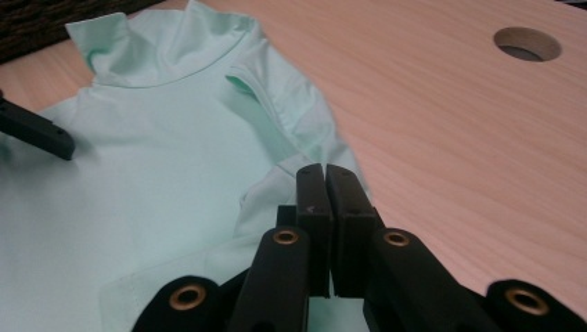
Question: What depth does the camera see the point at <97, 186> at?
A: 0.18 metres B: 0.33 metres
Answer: A: 0.18 metres

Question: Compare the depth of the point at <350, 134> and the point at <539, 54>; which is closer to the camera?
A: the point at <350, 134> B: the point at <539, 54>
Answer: A: the point at <350, 134>

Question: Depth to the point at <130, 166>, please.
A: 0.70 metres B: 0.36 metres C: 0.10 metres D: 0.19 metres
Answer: D: 0.19 metres

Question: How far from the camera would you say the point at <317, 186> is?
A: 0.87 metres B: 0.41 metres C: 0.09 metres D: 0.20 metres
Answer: C: 0.09 metres

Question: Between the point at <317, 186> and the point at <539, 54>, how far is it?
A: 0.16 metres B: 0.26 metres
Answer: B: 0.26 metres

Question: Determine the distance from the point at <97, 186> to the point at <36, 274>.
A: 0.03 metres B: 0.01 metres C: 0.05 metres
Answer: C: 0.05 metres

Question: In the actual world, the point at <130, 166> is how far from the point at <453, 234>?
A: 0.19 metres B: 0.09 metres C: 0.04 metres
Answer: A: 0.19 metres

